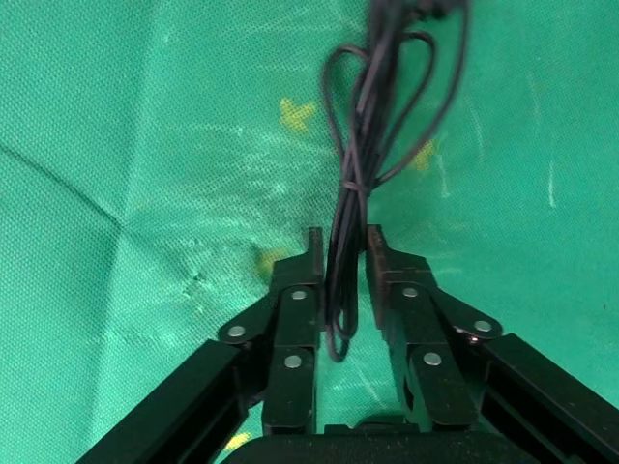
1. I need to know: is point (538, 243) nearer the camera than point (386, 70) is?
No
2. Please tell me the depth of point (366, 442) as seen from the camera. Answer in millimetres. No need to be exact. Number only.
64
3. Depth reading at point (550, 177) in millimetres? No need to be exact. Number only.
198
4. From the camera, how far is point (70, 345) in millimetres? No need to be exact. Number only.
175
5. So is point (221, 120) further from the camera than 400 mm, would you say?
No
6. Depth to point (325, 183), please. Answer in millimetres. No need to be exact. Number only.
180
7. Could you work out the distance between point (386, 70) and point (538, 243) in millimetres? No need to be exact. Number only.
123
